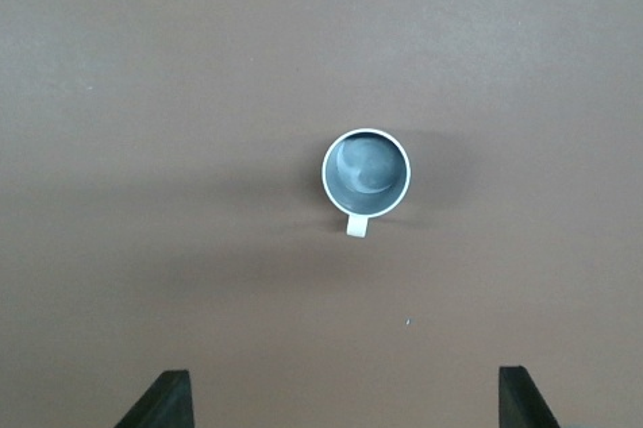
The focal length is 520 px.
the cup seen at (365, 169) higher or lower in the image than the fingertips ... higher
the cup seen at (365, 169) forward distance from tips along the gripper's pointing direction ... 0.417 metres
